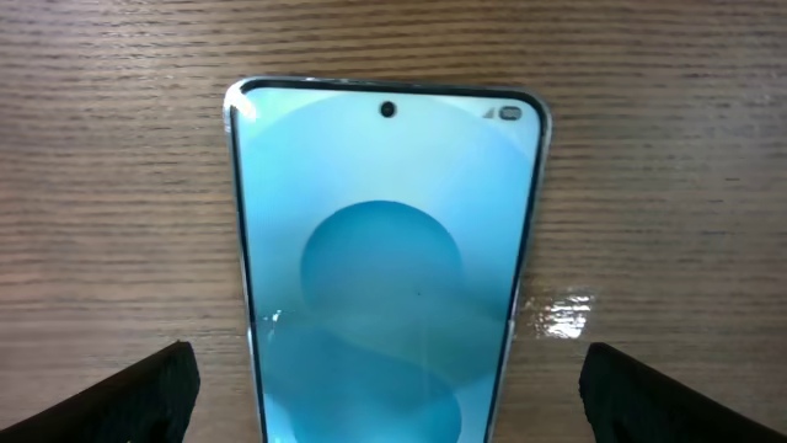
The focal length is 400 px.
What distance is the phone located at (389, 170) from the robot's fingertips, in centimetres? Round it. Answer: approximately 5 cm
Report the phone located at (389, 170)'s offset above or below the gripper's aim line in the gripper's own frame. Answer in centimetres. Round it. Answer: up: 4 cm
